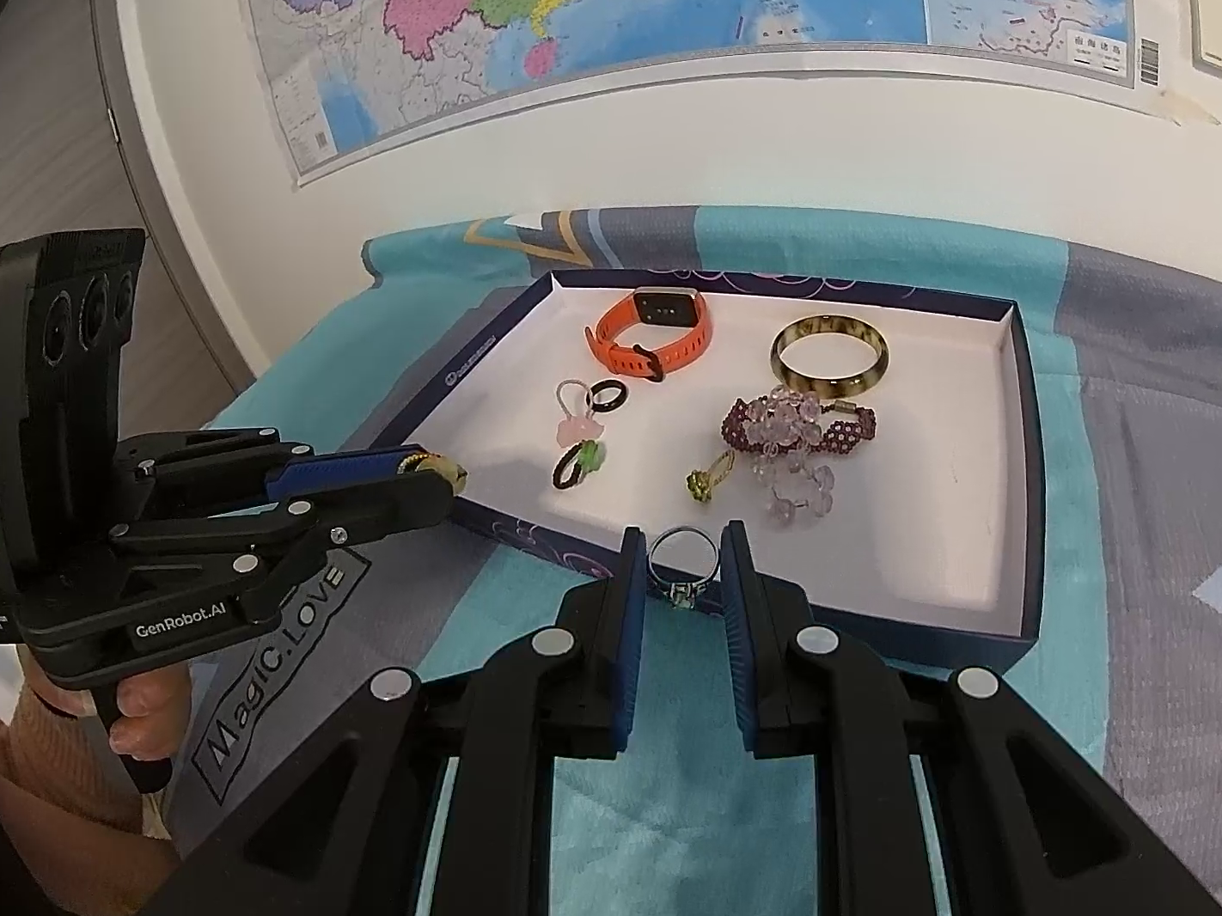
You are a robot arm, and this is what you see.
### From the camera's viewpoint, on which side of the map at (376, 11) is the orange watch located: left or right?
right

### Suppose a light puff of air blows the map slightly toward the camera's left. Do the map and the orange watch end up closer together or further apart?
further apart

